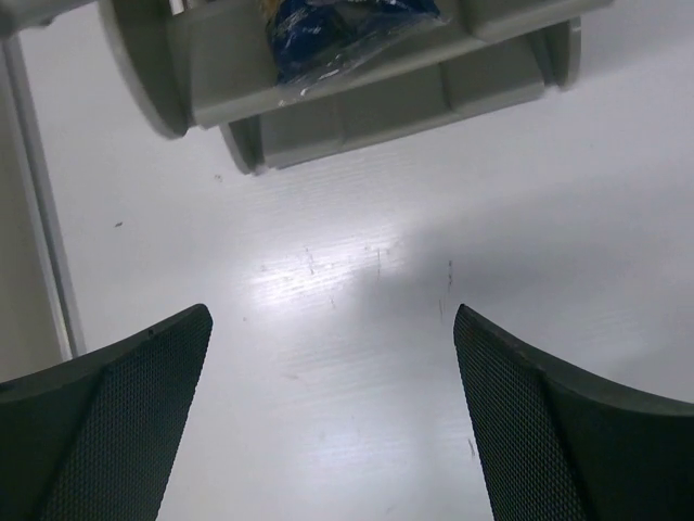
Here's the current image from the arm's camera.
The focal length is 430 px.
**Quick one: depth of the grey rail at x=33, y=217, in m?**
0.386 m

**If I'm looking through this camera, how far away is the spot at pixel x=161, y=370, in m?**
0.111 m

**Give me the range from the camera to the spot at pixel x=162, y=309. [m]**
0.354 m

